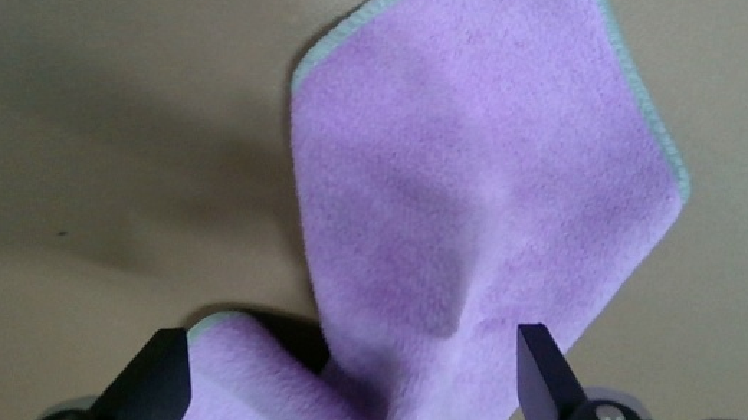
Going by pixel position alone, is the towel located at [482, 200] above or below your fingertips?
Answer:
Above.
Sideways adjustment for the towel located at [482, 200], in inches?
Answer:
1.6 inches right.
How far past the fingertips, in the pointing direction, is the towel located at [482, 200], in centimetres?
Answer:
Around 2.6 centimetres.
